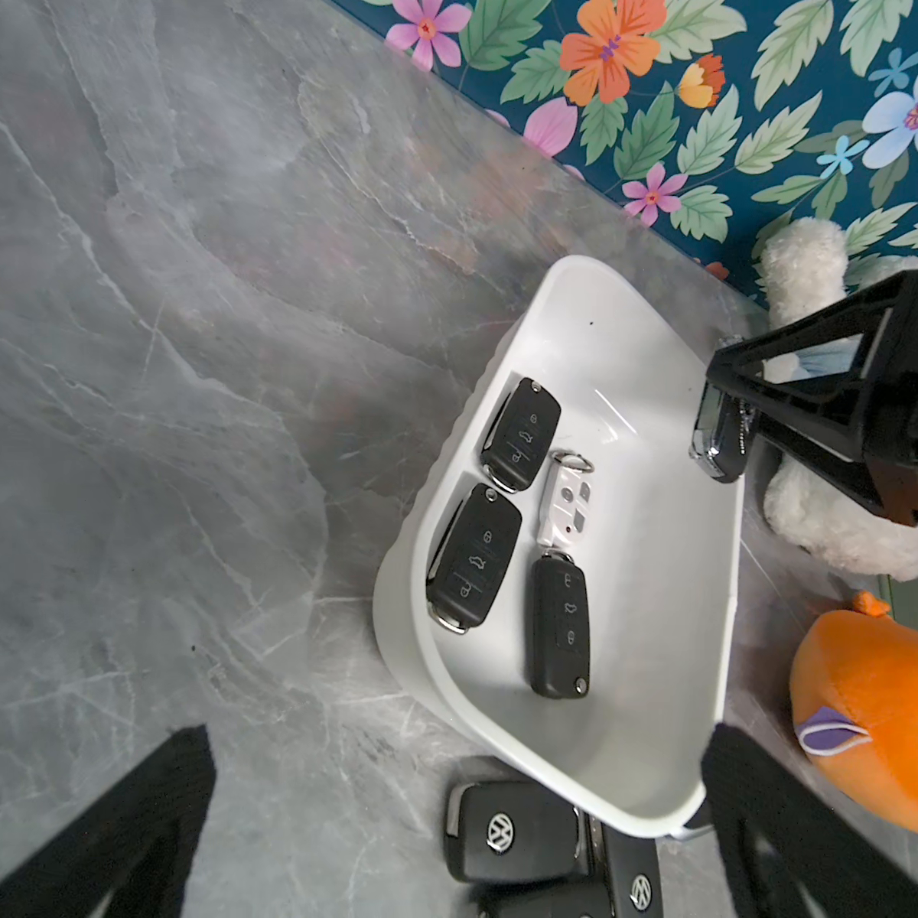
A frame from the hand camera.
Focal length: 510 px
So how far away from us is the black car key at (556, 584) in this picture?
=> About 26.4 cm.
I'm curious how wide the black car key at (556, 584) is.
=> It's about 3.3 cm across.
